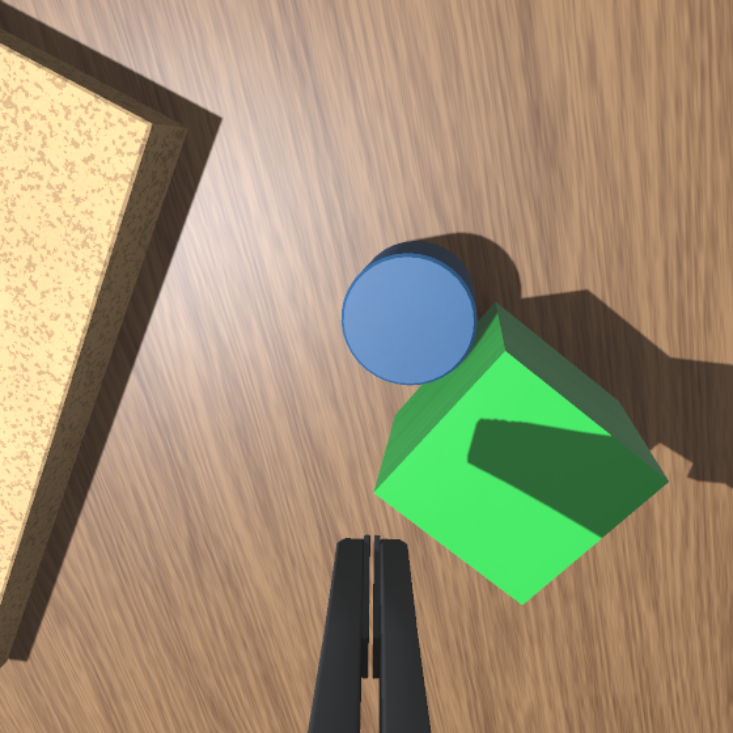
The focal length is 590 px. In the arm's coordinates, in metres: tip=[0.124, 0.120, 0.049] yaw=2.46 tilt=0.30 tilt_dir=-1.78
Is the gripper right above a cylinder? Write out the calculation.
Cylinder: pixel (411, 313)
Where the gripper would land: (414, 378)
Offset right in the picture ≈ 0.000 m
Offset up in the picture ≈ 0.028 m
Picture right, in the arm's axes = (cos(yaw), sin(yaw)) = (cos(2.46), sin(2.46)) = (-0.777, 0.630)
Picture up, in the arm's axes = (-sin(yaw), cos(yaw)) = (-0.630, -0.777)
Move = offset right × picture right + offset up × picture up = 0.000 × (-0.777, 0.630) + 0.028 × (-0.630, -0.777) = (-0.018, -0.022) m
Target = tip + move = (0.124, 0.120) + (-0.018, -0.022) = (0.106, 0.098) m
Distance to move = √((-0.018)² + (-0.022)²) = 0.028 m
Lined up (within 0.02 m)? 0.028 ≥ 0.02, so no
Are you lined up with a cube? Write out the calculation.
Cube: pixel (516, 460)
Where the gripper would land: (414, 378)
Offset right in the picture ≈ 0.028 m
Offset up in the picture ≈ 0.000 m
Picture right, in the arm's axes = (cos(yaw), sin(yaw)) = (cos(2.46), sin(2.46)) = (-0.777, 0.630)
Picture up, in the arm's axes = (-sin(yaw), cos(yaw)) = (-0.630, -0.777)
Move = offset right × picture right + offset up × picture up = 0.028 × (-0.777, 0.630) + 0.000 × (-0.630, -0.777) = (-0.022, 0.018) m
Target = tip + move = (0.124, 0.120) + (-0.022, 0.018) = (0.102, 0.138) m
Distance to move = √((-0.022)² + 0.018²) = 0.028 m
Lined up (within 0.02 m)? 0.028 ≥ 0.02, so no
